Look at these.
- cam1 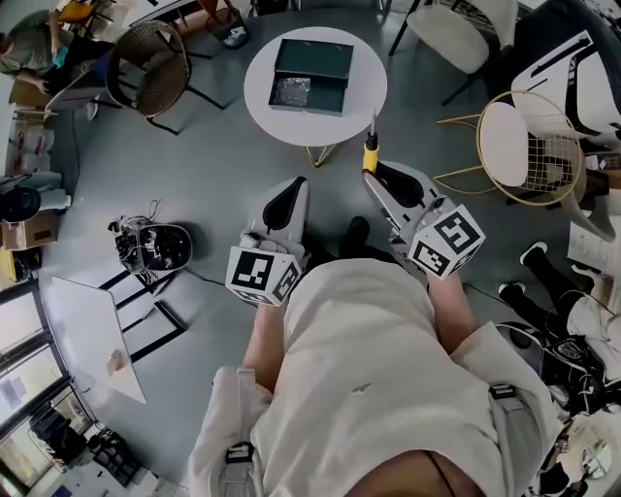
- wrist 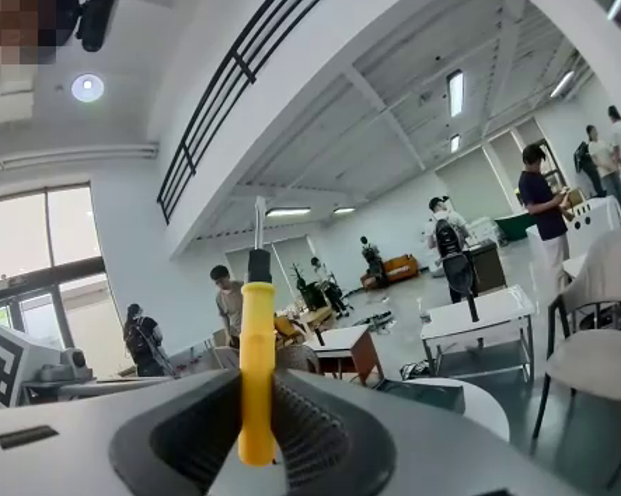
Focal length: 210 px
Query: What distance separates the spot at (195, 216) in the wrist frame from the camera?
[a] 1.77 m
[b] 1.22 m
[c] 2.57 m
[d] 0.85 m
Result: c
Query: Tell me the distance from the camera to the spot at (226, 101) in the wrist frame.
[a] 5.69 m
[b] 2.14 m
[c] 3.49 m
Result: b
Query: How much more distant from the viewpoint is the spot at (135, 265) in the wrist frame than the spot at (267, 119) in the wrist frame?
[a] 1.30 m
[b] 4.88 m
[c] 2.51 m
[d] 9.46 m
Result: a
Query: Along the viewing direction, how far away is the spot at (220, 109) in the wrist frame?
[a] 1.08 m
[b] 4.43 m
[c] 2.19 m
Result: c
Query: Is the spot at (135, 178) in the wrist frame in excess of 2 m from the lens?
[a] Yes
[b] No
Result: a
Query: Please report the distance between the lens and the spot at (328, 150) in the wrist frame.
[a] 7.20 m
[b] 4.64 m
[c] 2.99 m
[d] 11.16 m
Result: c
